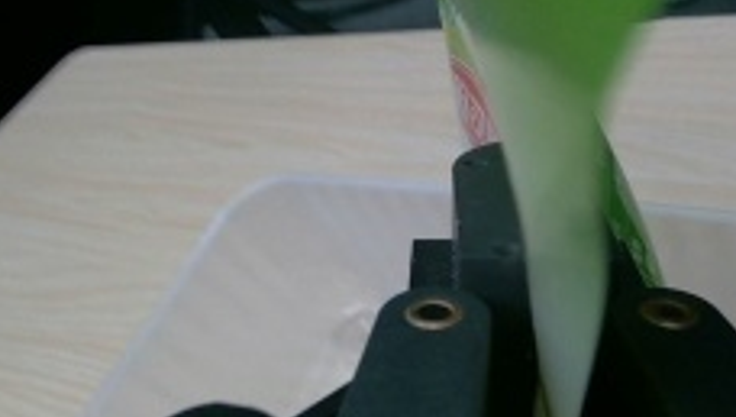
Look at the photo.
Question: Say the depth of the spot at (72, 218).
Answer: 21.5 in

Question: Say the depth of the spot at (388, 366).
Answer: 2.6 in

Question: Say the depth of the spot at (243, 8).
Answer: 67.9 in

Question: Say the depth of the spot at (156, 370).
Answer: 11.2 in

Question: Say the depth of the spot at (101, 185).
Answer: 21.9 in

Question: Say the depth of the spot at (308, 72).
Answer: 20.9 in

